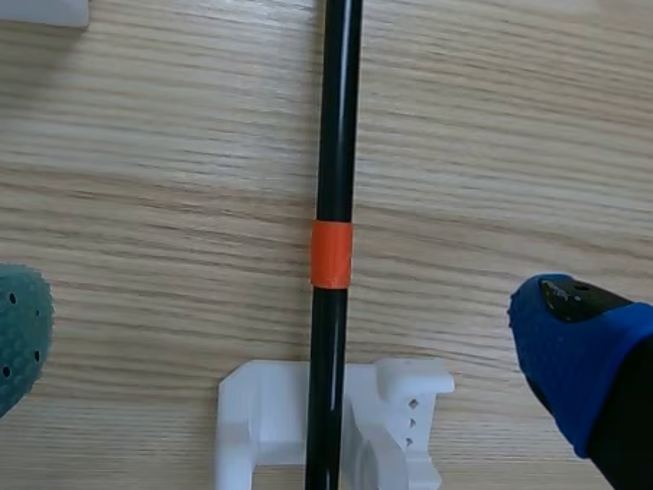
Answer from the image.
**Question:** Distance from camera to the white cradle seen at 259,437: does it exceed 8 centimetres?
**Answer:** yes

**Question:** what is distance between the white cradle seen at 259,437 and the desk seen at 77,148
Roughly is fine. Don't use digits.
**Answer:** eleven centimetres

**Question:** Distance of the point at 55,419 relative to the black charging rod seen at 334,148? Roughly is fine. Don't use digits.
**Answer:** fourteen centimetres

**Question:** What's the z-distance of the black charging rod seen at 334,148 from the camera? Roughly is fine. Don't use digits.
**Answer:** eighteen centimetres

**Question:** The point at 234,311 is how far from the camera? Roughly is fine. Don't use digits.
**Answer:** twenty-one centimetres

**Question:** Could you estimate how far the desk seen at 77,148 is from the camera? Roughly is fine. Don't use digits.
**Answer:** nineteen centimetres

